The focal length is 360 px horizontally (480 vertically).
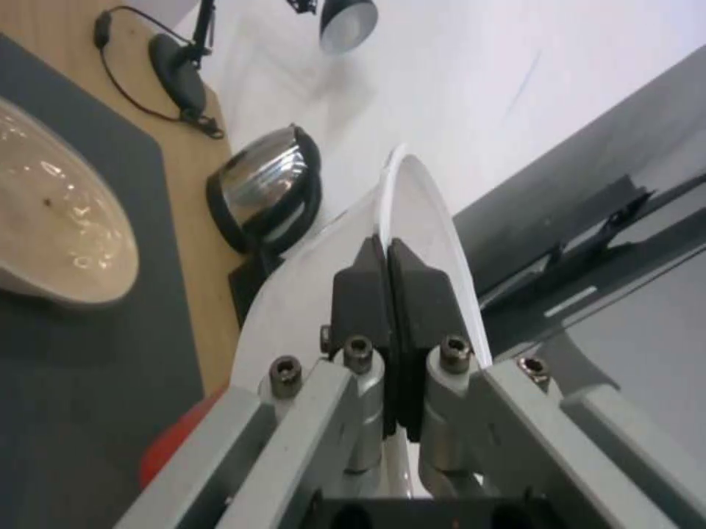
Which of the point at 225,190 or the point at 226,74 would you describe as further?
the point at 226,74

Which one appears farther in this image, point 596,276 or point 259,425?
point 596,276

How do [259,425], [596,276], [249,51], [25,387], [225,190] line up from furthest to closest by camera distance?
[249,51], [225,190], [596,276], [25,387], [259,425]

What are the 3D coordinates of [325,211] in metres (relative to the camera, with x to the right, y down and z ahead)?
(-0.068, -0.091, 0.837)

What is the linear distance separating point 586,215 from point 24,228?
89.9 cm

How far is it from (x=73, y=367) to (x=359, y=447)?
0.433m

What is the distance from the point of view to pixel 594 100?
656 millimetres

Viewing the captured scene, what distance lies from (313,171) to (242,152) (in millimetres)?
161

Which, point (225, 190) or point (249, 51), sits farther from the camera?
point (249, 51)

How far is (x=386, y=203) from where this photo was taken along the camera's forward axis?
0.149 m

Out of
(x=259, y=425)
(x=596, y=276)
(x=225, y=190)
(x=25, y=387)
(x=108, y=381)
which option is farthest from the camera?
(x=225, y=190)

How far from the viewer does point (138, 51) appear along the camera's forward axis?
28.52 inches

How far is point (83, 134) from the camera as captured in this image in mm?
516

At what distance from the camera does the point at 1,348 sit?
13.32 inches

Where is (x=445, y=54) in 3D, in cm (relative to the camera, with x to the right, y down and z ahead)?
(19.9, -34.6, 78.3)

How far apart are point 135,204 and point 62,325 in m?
0.209

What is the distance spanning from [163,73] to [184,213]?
0.853 feet

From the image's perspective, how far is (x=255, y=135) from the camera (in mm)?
957

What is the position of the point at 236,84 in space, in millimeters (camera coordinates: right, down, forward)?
(-336, -381, 1014)

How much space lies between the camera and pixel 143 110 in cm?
66.8

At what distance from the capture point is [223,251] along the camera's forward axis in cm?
75.2

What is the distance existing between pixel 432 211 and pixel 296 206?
579 mm

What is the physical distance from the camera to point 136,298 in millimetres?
501
